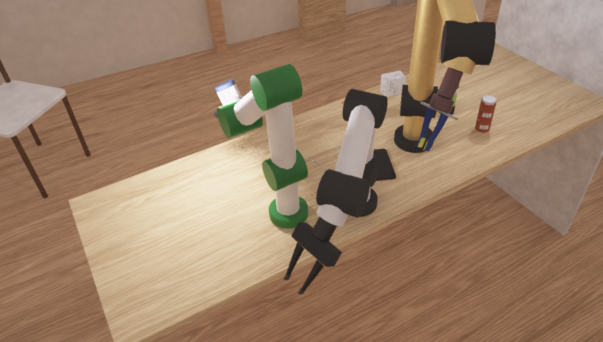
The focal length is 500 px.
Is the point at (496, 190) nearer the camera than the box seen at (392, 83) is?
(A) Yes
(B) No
(B) No
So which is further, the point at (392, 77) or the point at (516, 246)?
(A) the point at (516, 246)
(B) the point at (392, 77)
(A) the point at (516, 246)
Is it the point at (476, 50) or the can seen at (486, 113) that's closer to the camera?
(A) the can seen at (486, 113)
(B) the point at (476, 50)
(B) the point at (476, 50)
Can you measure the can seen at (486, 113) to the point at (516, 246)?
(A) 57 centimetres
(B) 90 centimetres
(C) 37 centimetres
(B) 90 centimetres
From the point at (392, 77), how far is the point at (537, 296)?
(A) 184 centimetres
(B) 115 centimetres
(B) 115 centimetres
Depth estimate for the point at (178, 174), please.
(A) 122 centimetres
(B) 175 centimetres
(B) 175 centimetres
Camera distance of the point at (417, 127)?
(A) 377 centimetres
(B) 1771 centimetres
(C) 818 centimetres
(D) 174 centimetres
(D) 174 centimetres
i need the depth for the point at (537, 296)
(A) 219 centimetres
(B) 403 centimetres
(A) 219 centimetres
